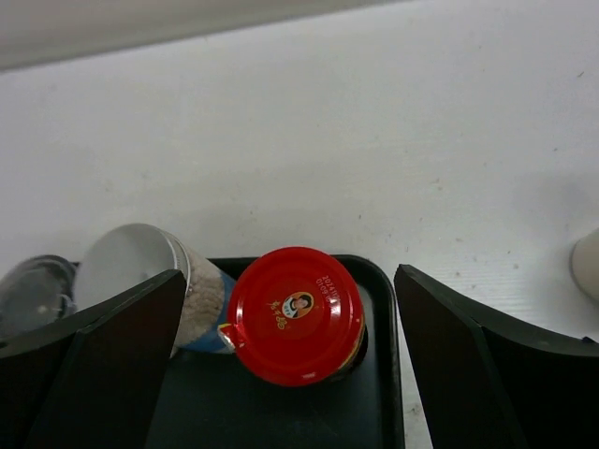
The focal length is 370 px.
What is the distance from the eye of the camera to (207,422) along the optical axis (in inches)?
11.38

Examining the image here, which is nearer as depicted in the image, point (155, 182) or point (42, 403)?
point (42, 403)

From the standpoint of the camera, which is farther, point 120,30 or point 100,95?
point 120,30

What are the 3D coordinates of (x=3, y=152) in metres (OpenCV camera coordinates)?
(-0.371, -0.095, 0.453)

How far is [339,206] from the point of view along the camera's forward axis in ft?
1.12

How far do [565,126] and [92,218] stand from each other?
0.47 metres

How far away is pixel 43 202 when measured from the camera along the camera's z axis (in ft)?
1.34

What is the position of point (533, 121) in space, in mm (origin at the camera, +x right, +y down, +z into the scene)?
(216, -99, 338)

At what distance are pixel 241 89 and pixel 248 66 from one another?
3.4 centimetres

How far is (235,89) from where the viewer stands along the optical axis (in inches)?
16.58

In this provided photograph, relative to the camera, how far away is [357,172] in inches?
13.81

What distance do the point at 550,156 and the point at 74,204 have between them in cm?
47.7

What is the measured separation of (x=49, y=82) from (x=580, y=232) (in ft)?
2.06

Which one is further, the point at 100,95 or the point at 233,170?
the point at 100,95

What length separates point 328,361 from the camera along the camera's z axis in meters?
0.16

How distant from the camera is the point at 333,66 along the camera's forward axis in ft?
1.34

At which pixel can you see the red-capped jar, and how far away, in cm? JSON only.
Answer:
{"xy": [295, 314], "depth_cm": 17.3}

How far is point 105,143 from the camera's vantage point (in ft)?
1.40
